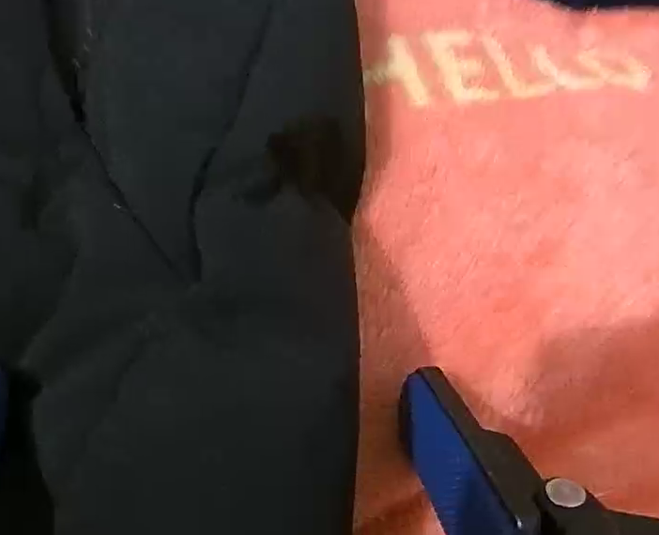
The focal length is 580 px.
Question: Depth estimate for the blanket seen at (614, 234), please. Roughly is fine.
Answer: 122 mm.

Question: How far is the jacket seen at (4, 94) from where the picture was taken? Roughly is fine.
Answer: I'd estimate 127 mm.

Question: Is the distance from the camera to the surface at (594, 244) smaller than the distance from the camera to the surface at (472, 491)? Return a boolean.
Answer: false

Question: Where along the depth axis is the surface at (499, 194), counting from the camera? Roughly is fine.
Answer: Roughly 126 mm.

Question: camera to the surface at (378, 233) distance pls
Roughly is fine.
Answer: 124 mm from the camera.

